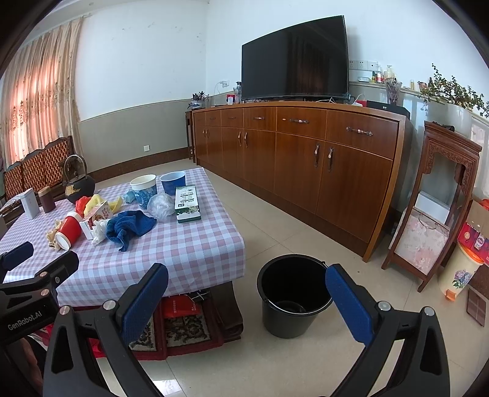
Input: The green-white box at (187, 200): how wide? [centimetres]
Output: Around 5.3 centimetres, I'd say.
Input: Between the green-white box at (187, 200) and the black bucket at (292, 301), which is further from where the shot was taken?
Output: The black bucket is further.
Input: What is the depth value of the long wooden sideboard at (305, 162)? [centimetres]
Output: The depth is 104.3 centimetres.
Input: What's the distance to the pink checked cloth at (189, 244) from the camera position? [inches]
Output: It's about 13.1 inches away.
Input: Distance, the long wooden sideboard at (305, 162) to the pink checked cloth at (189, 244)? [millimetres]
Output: That's roughly 911 millimetres.
